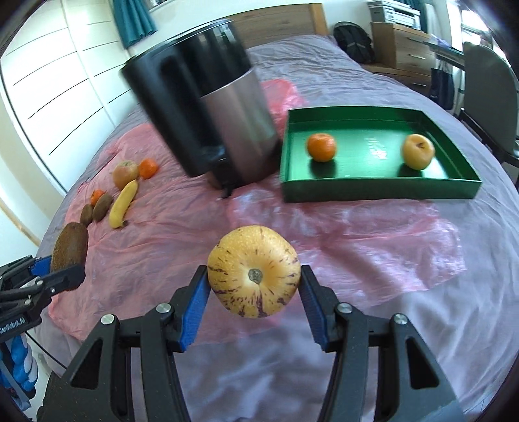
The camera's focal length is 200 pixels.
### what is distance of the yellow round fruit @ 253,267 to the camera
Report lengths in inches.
3.8

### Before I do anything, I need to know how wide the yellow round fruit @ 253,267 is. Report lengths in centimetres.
4.9

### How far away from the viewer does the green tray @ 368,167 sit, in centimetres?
23.6

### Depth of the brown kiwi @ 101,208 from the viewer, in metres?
0.355

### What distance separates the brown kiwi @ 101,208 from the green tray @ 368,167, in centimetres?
51.8

